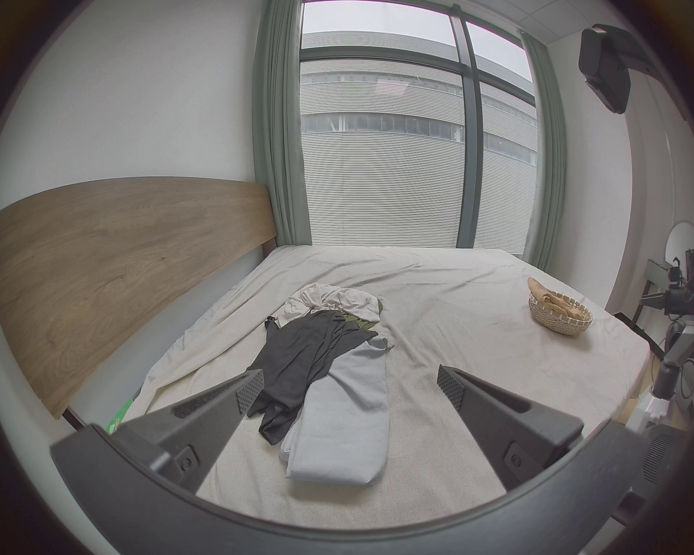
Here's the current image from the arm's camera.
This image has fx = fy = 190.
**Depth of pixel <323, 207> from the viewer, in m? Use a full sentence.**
In this image, the depth of pixel <323, 207> is roughly 1.434 metres.

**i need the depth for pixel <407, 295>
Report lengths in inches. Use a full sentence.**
The distance from the camera to pixel <407, 295> is 28.0 inches.

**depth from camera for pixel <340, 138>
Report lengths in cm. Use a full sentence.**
The camera is separated from pixel <340, 138> by 123.1 centimetres.

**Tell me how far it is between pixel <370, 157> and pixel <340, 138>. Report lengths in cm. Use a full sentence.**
From pixel <370, 157> to pixel <340, 138> it is 27.7 centimetres.

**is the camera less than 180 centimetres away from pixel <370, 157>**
yes

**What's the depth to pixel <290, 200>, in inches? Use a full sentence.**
Looking through the camera, pixel <290, 200> is about 49.3 inches away.

